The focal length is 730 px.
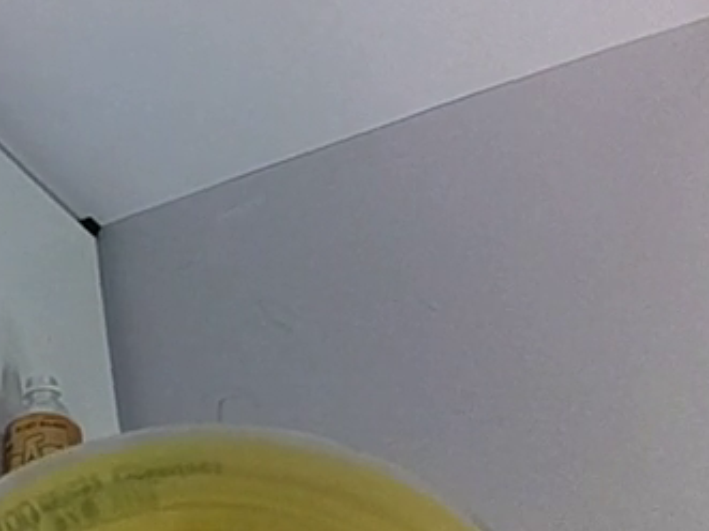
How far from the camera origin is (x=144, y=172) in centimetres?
87.4

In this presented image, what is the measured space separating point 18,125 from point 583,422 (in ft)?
2.286

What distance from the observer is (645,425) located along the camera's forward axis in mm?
742

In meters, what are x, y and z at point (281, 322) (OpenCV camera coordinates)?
(-0.085, 0.067, 0.852)

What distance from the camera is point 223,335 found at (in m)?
0.857

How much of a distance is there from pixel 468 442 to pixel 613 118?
44.7cm

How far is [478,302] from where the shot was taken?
0.827 metres

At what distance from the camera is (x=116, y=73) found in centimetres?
71.8

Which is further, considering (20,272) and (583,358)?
(583,358)

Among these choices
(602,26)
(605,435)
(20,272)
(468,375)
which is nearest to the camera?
(20,272)

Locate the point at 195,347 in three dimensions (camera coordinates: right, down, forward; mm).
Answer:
(-189, 99, 855)

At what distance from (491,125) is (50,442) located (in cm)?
65.3

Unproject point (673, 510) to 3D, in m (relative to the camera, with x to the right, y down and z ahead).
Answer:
(0.345, 0.254, 0.699)

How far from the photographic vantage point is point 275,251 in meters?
0.893

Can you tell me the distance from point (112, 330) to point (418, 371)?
0.383 metres

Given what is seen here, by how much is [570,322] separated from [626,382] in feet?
0.304

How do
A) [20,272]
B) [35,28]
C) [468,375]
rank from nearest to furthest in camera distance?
[35,28], [20,272], [468,375]

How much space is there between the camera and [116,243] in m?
0.934

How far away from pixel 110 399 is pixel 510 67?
645mm

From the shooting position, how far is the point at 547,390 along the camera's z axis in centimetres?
77.5

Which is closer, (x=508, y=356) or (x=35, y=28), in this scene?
(x=35, y=28)

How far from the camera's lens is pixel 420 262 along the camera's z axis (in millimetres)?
859

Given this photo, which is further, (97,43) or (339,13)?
(339,13)
